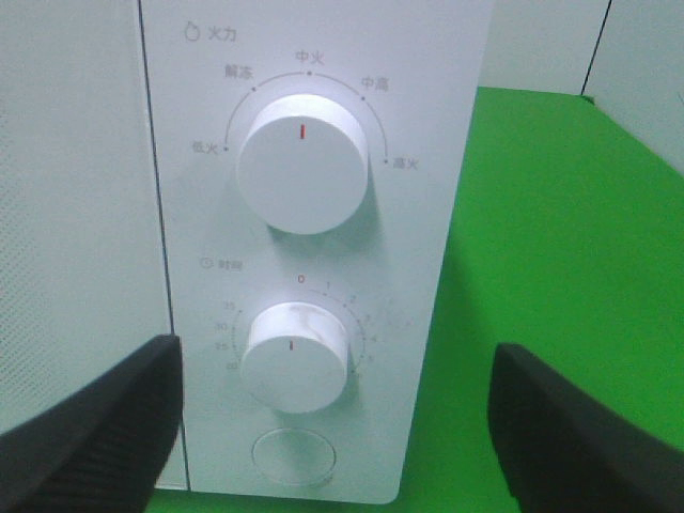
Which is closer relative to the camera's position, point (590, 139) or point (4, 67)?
point (4, 67)

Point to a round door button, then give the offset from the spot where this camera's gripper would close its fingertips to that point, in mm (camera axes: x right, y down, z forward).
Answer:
(291, 454), offset (-22, 59, 102)

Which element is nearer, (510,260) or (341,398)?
(341,398)

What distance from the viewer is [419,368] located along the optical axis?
203mm

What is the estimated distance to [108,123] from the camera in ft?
0.518

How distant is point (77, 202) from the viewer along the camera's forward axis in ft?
0.558

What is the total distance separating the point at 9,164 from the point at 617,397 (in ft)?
1.079

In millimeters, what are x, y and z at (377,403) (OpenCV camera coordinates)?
(14, 66, 210)

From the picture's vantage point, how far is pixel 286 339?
0.175 m

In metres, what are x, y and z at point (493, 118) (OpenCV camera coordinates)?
(0.220, -0.173, 0.786)

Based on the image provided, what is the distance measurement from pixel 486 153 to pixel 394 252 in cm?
51.9

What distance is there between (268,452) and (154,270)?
93mm

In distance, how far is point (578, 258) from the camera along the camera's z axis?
1.500ft

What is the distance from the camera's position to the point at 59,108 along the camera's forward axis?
156mm

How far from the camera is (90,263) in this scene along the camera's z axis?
7.10 inches

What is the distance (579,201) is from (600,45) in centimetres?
42.8

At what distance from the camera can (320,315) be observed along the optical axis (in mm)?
183

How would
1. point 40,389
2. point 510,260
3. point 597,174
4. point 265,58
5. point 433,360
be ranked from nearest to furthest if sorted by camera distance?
1. point 265,58
2. point 40,389
3. point 433,360
4. point 510,260
5. point 597,174
